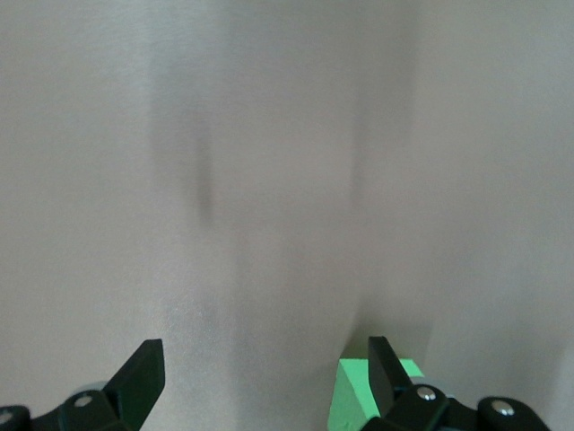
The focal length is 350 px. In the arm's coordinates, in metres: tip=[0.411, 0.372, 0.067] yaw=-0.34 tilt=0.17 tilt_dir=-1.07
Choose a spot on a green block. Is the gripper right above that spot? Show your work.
Green block: at (353, 406)
Where the gripper would land: (258, 283)
Offset right in the picture ≈ 0.055 m
Offset up in the picture ≈ -0.070 m
Picture right, in the arm's axes = (cos(yaw), sin(yaw)) = (cos(-0.34), sin(-0.34)) = (0.943, -0.333)
Picture up, in the arm's axes = (-sin(yaw), cos(yaw)) = (0.333, 0.943)
Move = offset right × picture right + offset up × picture up = 0.055 × (0.943, -0.333) + (-0.070) × (0.333, 0.943) = (0.029, -0.084) m
Target = tip + move = (0.411, 0.372) + (0.029, -0.084) = (0.440, 0.288) m
Length of the move = √(0.029² + (-0.084)²) = 0.089 m
Lined up (within 0.02 m)? 0.089 ≥ 0.02, so no
